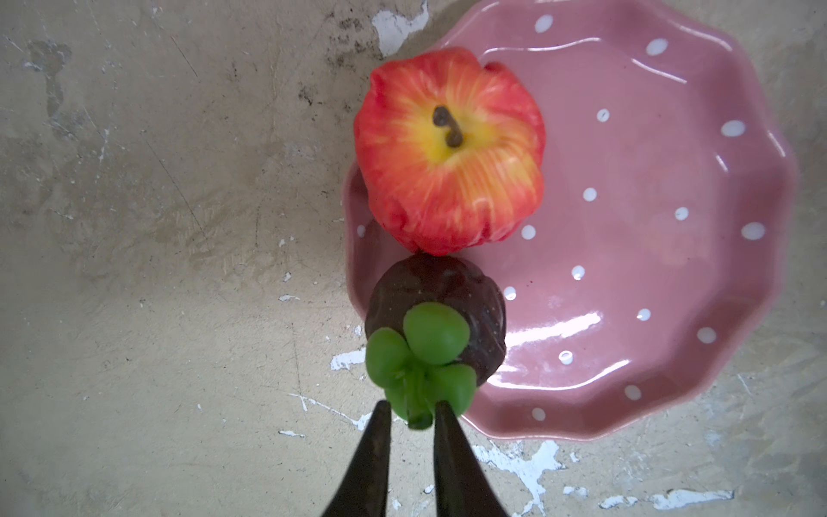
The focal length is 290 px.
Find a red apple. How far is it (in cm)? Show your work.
Location: (449, 130)
Edge pixels: (362, 172), (543, 125)
Span in the image = sqrt((543 - 362)^2 + (172 - 125)^2) = 187 px
Actual span: about 5.7 cm
Depth = focal length * actual span / span in the image = 290 * 5.7 / 187 = 8.8 cm
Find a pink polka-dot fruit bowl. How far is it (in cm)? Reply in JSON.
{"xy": [638, 273], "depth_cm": 14.4}
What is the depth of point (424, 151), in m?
0.085
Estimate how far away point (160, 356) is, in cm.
20.2
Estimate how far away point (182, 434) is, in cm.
20.9
